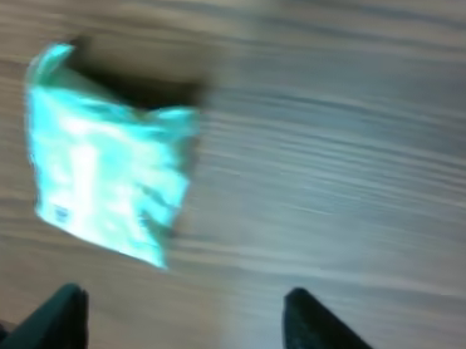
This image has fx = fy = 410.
(1) Test item: indicate whether the teal packet at column 108, row 147 is located left or right of the gripper.
Solution: left
(2) How far forward, along the gripper's axis, is the teal packet at column 108, row 147 from the tips of the jaws, in cm?
Solution: 9.2
